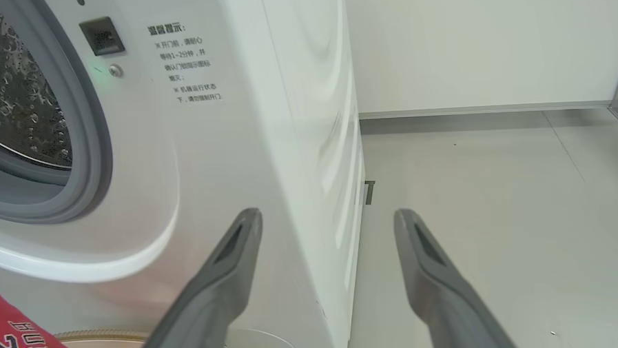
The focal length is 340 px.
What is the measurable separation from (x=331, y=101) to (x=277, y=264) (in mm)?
228

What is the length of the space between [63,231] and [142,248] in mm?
96

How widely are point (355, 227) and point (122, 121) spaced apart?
44.3 cm

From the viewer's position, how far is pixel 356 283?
0.588 metres

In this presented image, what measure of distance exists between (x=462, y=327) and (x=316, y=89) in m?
0.324

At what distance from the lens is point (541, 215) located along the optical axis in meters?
0.637

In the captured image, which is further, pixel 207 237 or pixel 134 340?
pixel 134 340

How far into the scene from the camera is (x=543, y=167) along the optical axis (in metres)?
0.743

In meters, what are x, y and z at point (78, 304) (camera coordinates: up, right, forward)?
(-0.171, -0.308, 0.426)

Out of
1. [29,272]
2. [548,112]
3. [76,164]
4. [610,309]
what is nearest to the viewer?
[76,164]

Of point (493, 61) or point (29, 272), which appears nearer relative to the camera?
point (29, 272)

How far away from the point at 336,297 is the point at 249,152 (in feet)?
0.845

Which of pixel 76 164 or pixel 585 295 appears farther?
pixel 585 295

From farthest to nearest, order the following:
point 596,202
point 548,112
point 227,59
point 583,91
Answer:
point 548,112 → point 583,91 → point 596,202 → point 227,59

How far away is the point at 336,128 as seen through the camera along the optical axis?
47.4 centimetres

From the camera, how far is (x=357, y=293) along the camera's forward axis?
571mm

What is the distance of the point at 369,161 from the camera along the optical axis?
882 mm

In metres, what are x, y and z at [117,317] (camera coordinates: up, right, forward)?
(-0.191, -0.259, 0.432)

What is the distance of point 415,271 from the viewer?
0.087m

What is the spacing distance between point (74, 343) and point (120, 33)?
16.75 inches

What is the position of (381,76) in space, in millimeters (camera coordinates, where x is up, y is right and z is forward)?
(235, 169, 839)

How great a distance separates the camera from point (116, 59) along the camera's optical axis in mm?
229

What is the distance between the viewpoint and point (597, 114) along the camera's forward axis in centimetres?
85.9
